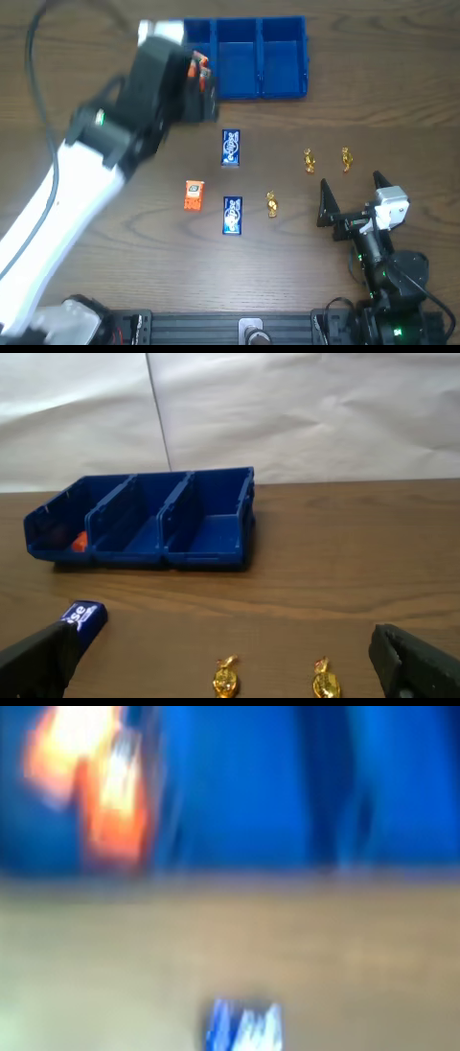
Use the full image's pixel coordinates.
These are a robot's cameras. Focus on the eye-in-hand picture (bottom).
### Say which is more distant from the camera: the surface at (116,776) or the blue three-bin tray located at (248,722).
the blue three-bin tray located at (248,722)

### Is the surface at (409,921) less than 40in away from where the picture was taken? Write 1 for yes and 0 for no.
1

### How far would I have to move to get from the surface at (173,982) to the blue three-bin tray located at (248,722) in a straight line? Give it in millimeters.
168mm

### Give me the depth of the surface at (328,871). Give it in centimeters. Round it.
36cm

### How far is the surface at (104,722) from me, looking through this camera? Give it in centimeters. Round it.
36cm

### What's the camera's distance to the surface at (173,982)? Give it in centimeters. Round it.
35cm

